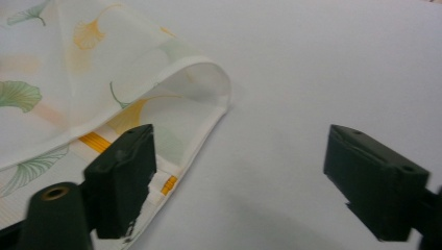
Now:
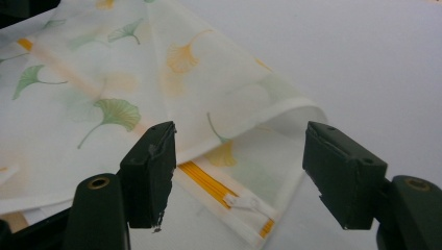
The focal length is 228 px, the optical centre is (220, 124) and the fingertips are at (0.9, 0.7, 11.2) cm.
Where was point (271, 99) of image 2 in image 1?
[169, 60]
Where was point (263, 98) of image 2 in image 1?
[162, 60]
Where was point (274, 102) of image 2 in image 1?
[172, 62]
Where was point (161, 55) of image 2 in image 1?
[67, 34]
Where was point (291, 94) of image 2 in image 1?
[189, 53]
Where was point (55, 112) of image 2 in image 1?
out of view
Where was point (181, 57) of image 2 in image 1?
[88, 34]
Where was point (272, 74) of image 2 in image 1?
[174, 38]
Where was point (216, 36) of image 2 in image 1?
[123, 10]
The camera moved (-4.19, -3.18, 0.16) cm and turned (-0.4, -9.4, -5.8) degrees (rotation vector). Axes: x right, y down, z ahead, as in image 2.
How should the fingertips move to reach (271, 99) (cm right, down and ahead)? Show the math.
Match in image 1: (169, 60)
Lens distortion: small
Corrected for the turn = (169, 60) rotated by (0.4, 9.4, 5.8) degrees = (214, 57)
Shift in x = 214 - 271 = -57 px
Pixels from centre = 214 - 220 = -6 px
Depth = (focal length * move right - pixels from centre * move ahead) / shift = (228 * (-4.19) - (-6) * 0.16) / (-57) = (-955.32 - (-0.96)) / (-57) = -954.36 / (-57) = 16.7 cm
Right of the camera = (x - centre x) * depth / focal length = (271 - 220) * 16.7 / 228 = 3.7 cm
Down from the camera = (y - centre y) * depth / focal length = (99 - 124) * 16.7 / 228 = -1.8 cm
Offset = (right, down, depth) - fingertips = (3.7, -1.8, 16.7) - (0.9, 0.7, 11.2) = (2.8, -2.5, 5.5) cm
Would the fingertips close on that exact spot? no
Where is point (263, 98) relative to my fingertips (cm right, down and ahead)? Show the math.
Match in image 1: (162, 60)
Lens distortion: small
Corrected for the turn = (162, 60) rotated by (0.4, 9.4, 5.8) degrees = (207, 56)
Shift in x = 207 - 263 = -56 px
Pixels from centre = 207 - 220 = -13 px
Depth = (focal length * move right - pixels from centre * move ahead) / shift = (228 * (-4.19) - (-13) * 0.16) / (-56) = (-955.32 - (-2.08)) / (-56) = -953.24 / (-56) = 17.0 cm
Right of the camera = (x - centre x) * depth / focal length = (263 - 220) * 17.0 / 228 = 3.2 cm
Down from the camera = (y - centre y) * depth / focal length = (98 - 124) * 17.0 / 228 = -1.9 cm
Offset = (right, down, depth) - fingertips = (3.2, -1.9, 17.0) - (0.9, 0.7, 11.2) = (2.3, -2.6, 5.8) cm
Would the fingertips close on that exact spot? no
